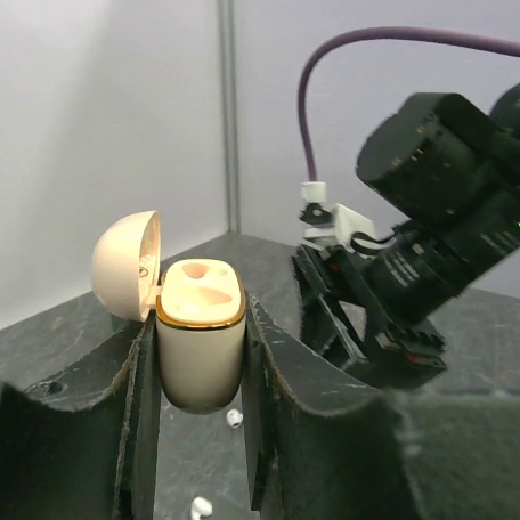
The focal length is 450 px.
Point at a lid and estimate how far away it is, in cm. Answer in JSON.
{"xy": [126, 258], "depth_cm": 10.5}
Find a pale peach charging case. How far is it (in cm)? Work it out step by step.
Location: (198, 302)
Endpoints: (121, 219), (237, 386)
Size in the image = sqrt((237 - 121)^2 + (386 - 219)^2) = 203 px
True size ≈ 5.2 cm
Distance = focal length * true size / size in the image = 450 * 5.2 / 203 = 11.5 cm
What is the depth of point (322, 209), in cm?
38.6
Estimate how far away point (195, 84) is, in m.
0.938
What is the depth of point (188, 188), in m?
0.985
